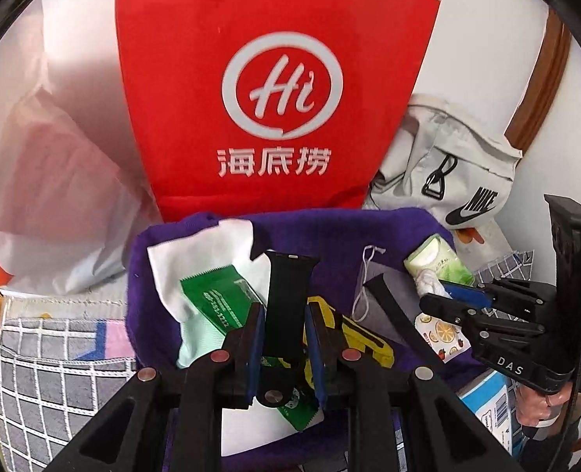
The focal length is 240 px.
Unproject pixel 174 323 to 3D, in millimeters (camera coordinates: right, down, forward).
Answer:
(-97, 73, 175)

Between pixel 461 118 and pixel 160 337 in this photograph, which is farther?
pixel 461 118

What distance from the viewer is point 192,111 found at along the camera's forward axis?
0.14 m

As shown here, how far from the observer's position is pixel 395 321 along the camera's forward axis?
21.4cm

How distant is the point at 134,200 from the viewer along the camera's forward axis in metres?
0.20

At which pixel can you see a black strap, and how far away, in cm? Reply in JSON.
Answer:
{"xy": [288, 302], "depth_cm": 12.5}

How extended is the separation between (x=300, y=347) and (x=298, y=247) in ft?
0.46

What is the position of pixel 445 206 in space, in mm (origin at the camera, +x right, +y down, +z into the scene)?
(211, -42, 277)

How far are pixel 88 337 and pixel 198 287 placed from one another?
0.465ft

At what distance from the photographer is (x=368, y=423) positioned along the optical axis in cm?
4.4

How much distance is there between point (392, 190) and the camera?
29.2 cm

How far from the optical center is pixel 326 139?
18.9 centimetres

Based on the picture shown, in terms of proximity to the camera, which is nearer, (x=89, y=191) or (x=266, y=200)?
(x=89, y=191)

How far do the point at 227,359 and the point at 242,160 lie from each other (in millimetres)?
156

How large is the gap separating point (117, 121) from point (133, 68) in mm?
130

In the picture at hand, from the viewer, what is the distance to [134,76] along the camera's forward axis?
107 millimetres

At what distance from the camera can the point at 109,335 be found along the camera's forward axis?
6.29 inches

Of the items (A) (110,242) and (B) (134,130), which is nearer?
(B) (134,130)
